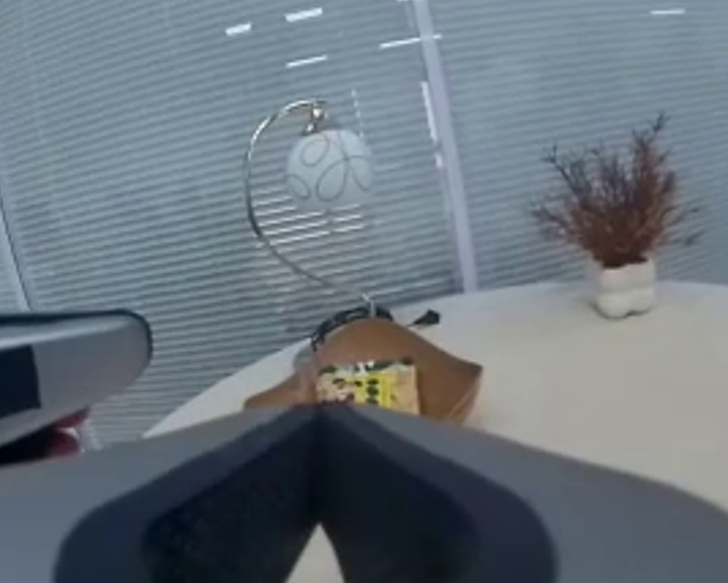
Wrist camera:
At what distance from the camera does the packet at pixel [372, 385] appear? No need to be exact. 46 cm.
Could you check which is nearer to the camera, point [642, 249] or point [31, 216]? Point [642, 249].
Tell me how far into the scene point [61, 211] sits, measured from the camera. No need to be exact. 80 cm.
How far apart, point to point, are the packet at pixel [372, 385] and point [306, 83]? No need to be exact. 61 cm.
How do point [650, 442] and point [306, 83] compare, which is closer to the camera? Point [650, 442].
